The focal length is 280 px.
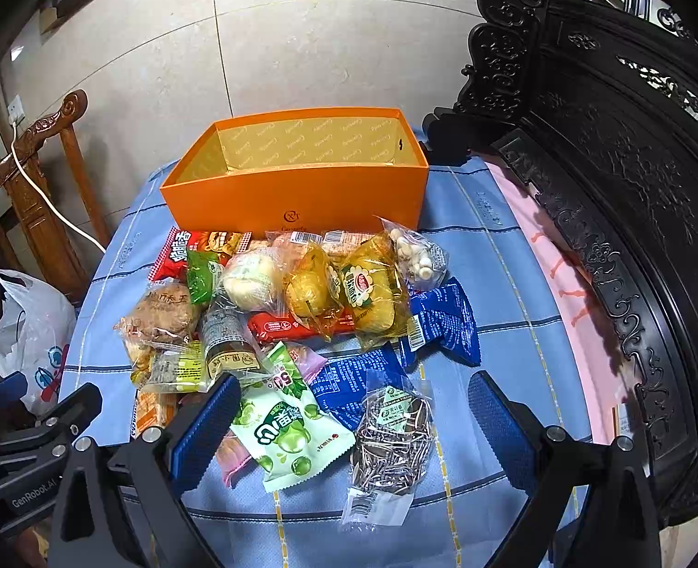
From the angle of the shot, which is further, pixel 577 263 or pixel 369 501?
pixel 577 263

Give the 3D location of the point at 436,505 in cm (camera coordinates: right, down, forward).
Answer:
(7.6, 19.4, 18.5)

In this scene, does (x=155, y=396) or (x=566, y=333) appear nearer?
(x=155, y=396)

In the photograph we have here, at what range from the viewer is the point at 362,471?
0.18 m

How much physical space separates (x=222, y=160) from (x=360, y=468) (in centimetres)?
51.3

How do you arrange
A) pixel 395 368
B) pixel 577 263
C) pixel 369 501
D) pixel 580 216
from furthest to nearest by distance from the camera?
1. pixel 577 263
2. pixel 580 216
3. pixel 395 368
4. pixel 369 501

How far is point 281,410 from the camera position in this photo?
0.20m

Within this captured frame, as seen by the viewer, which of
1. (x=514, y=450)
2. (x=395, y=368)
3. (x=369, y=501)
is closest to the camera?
(x=514, y=450)

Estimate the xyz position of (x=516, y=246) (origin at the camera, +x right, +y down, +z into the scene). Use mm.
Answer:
(247, -58, 367)

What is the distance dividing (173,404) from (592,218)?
555mm

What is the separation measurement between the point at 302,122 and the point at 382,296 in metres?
0.34

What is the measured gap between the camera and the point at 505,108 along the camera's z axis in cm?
39.4

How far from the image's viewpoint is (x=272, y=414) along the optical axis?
7.89 inches

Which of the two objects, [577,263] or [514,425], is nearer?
[514,425]

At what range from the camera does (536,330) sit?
0.940 ft

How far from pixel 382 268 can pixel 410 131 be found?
0.22 meters

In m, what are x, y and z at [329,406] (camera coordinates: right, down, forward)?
(-0.015, 0.096, 0.209)

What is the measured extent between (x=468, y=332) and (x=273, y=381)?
0.621 ft

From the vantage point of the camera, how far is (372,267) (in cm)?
26.4

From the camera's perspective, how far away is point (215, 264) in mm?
264

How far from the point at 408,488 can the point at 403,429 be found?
0.180 feet

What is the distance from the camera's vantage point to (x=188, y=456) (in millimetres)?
63

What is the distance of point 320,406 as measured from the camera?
0.684 feet
